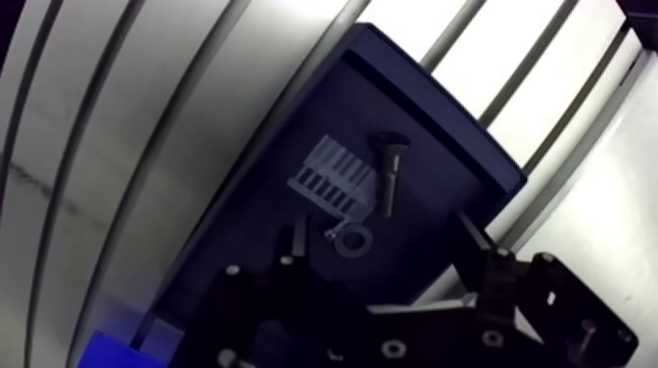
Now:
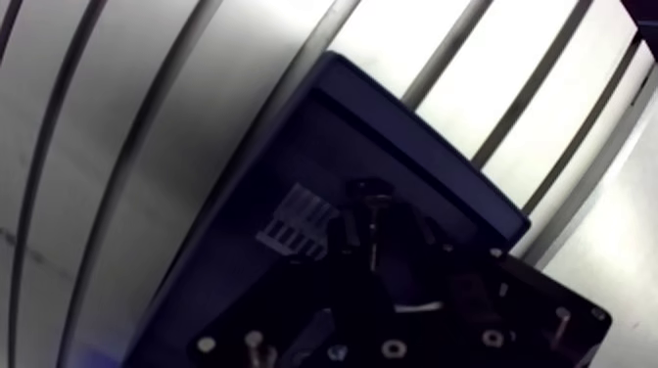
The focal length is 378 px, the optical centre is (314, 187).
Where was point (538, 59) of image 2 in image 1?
[534, 38]
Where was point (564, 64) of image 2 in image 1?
[558, 44]
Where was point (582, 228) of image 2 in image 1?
[575, 192]
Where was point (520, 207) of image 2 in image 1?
[520, 165]
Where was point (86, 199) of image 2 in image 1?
[128, 149]
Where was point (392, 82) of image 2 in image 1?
[409, 52]
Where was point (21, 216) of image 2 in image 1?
[59, 169]
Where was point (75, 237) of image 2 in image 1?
[113, 187]
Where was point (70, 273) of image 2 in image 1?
[104, 223]
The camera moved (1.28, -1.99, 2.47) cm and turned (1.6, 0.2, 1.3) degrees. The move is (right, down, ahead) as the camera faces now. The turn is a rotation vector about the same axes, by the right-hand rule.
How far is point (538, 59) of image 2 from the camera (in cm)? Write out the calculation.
Match in image 1: (534, 38)
Lens distortion: too large to triangulate
Depth by eye ≈ 15.9 cm
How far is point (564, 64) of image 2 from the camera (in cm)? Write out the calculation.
Match in image 1: (558, 44)
Lens distortion: too large to triangulate
Depth by eye ≈ 16.1 cm
